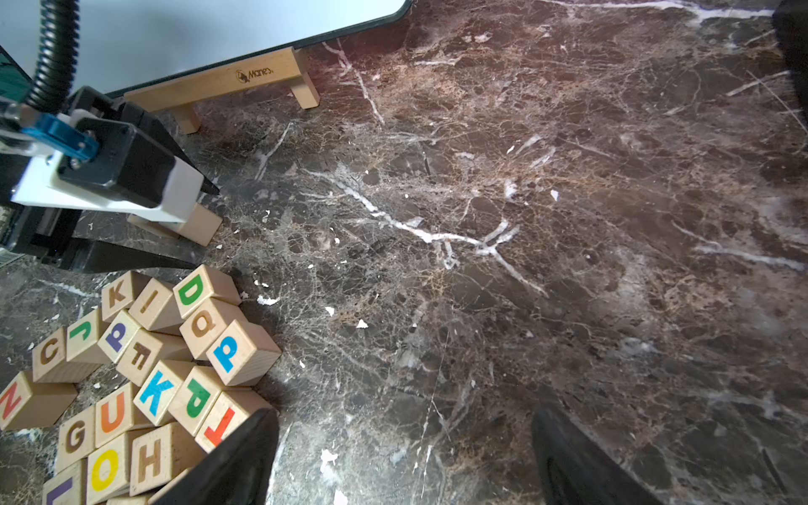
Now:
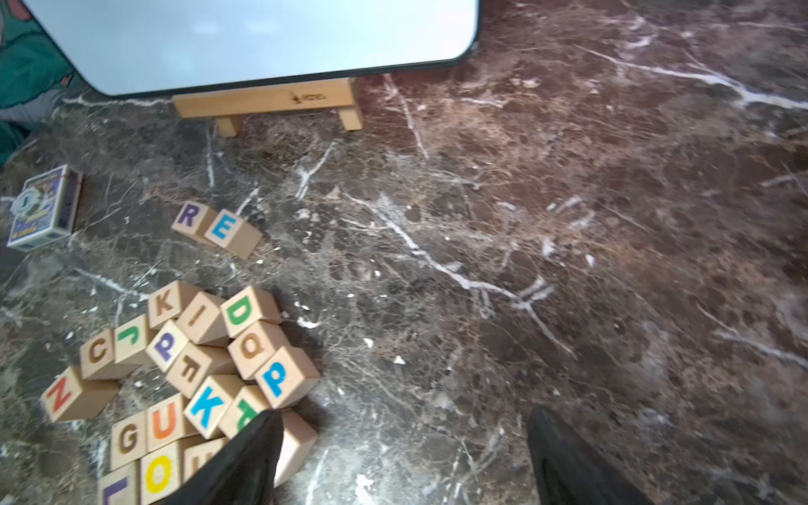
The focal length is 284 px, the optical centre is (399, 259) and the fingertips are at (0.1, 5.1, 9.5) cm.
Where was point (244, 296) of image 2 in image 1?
[196, 275]
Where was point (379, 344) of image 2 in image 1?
[341, 311]
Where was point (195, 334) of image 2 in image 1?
[147, 320]
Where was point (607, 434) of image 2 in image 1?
[588, 371]
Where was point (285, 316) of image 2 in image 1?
[244, 296]
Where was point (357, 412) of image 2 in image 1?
[320, 383]
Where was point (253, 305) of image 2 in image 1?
[205, 283]
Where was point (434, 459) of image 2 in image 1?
[402, 423]
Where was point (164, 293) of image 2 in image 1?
[117, 285]
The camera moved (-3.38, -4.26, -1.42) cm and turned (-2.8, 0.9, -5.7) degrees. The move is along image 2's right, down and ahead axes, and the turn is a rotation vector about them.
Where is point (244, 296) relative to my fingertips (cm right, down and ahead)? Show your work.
Match in image 1: (196, 275)
Lens distortion: small
Corrected for the turn = (196, 275) rotated by (2.8, -0.9, 5.7) degrees = (189, 241)
Parallax in x = 189 - 244 = -55 px
Pixels from centre = 189 - 399 = -210 px
Depth = (focal length * move right - pixels from centre * move ahead) / parallax = (284 * (-3.38) - (-210) * (-1.42)) / (-55) = (-959.92 - 298.2) / (-55) = -1258.12 / (-55) = 22.9 cm
Right of the camera: about -12.6 cm
Down from the camera: about 2.8 cm
From the fingertips = (right, down, depth) - fingertips = (-12.6, 2.8, 22.9) - (0.1, 5.1, 9.5) = (-12.7, -2.3, 13.4) cm
If I closed now, would that point be between the fingertips? no
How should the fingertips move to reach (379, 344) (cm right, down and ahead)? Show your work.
Match in image 1: (341, 311)
Lens distortion: small
Corrected for the turn = (341, 311) rotated by (2.8, -0.9, 5.7) degrees = (333, 291)
Parallax in y = 291 - 344 = -53 px
Pixels from centre = 291 - 259 = 32 px
Depth = (focal length * move down - pixels from centre * move ahead) / parallax = (284 * (-4.26) - 32 * (-1.42)) / (-53) = (-1209.84 - (-45.44)) / (-53) = -1164.4 / (-53) = 22.0 cm
Right of the camera: about -1.6 cm
Down from the camera: about 6.2 cm
From the fingertips = (right, down, depth) - fingertips = (-1.6, 6.2, 22.0) - (0.1, 5.1, 9.5) = (-1.7, 1.1, 12.5) cm
If I closed now, would that point be between the fingertips? no
